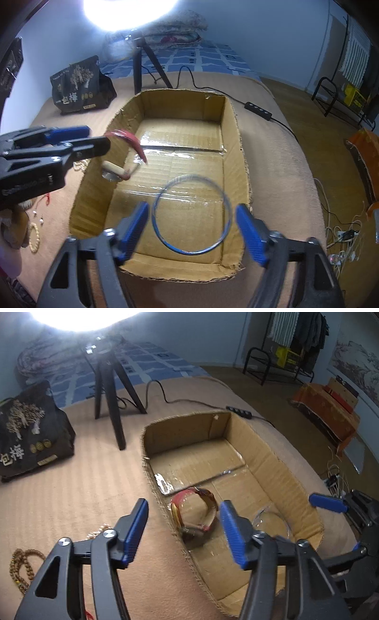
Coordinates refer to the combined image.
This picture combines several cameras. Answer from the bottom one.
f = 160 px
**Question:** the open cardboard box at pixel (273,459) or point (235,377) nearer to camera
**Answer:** Pretty sure it's the open cardboard box at pixel (273,459).

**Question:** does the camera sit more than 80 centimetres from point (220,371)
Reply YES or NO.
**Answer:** YES

